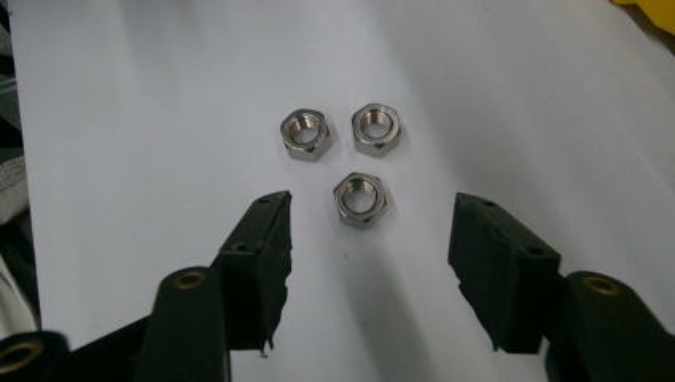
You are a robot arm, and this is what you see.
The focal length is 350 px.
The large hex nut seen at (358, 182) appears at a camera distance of 15.6 cm.
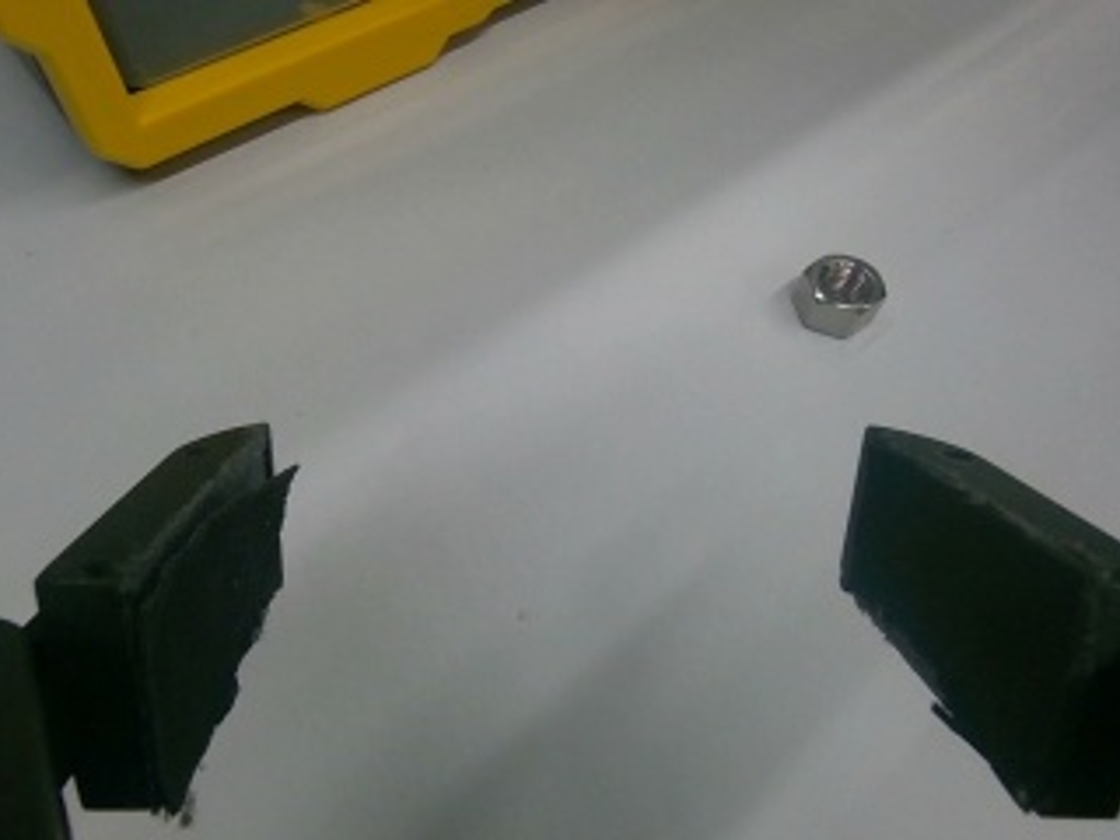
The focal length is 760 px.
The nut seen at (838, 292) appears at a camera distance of 22.3 cm.
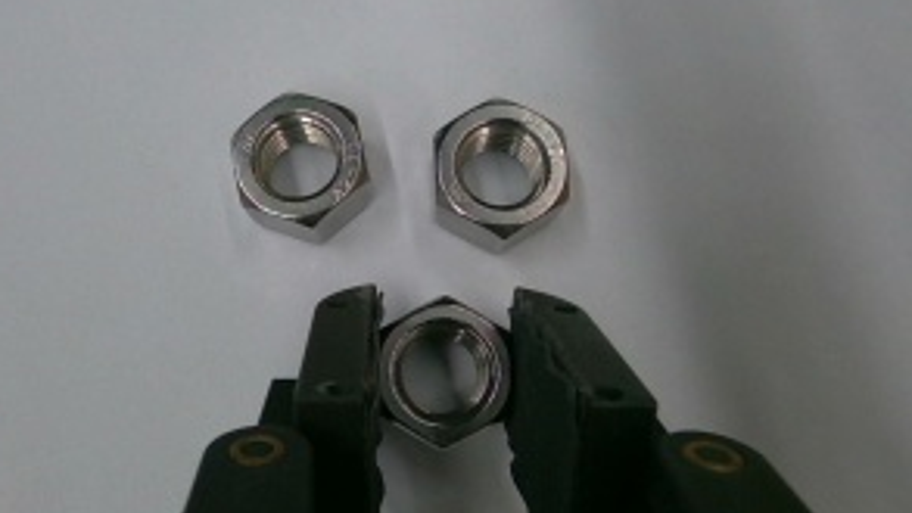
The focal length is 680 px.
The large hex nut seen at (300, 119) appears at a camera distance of 11.3 cm.
